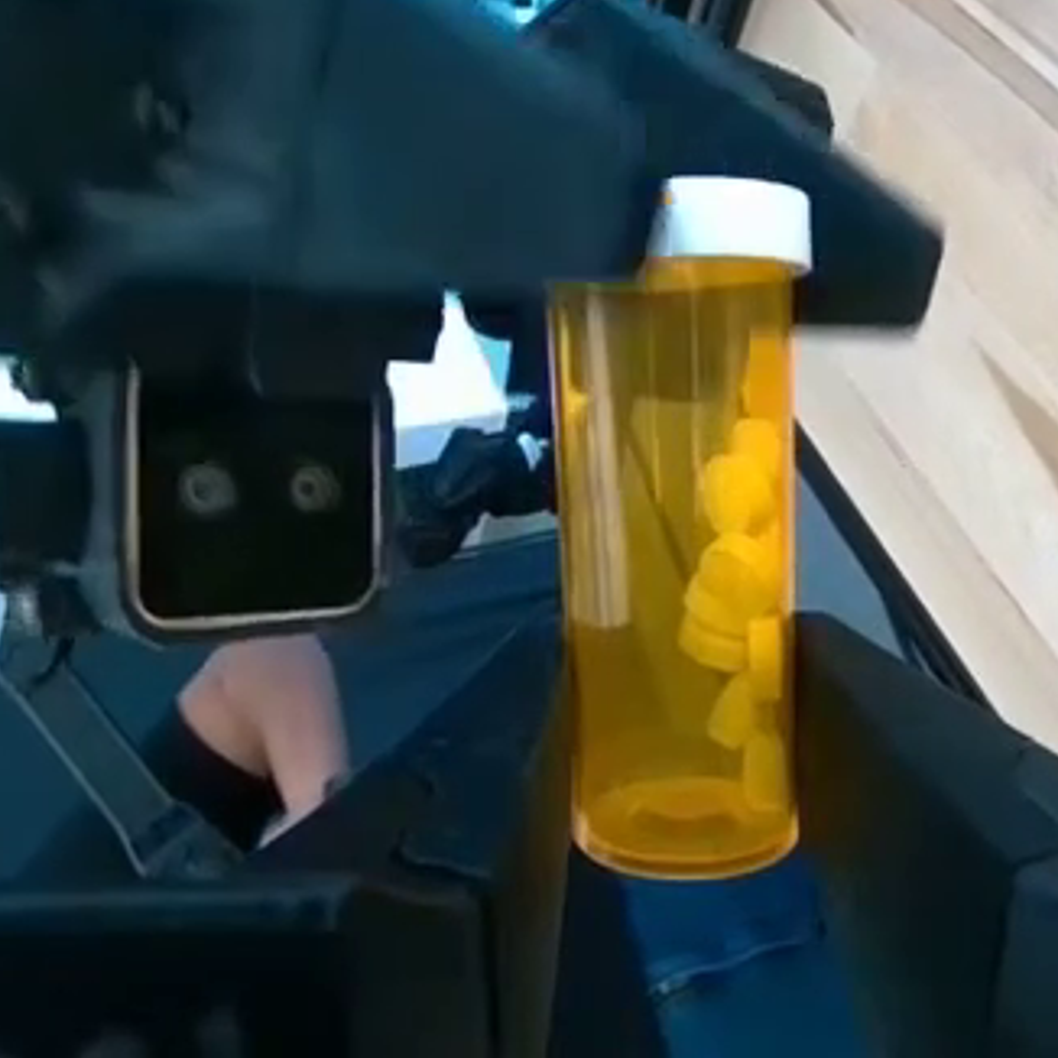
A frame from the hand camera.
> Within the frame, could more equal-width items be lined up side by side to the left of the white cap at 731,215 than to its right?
Yes.
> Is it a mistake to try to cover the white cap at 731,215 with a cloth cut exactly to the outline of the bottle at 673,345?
No.
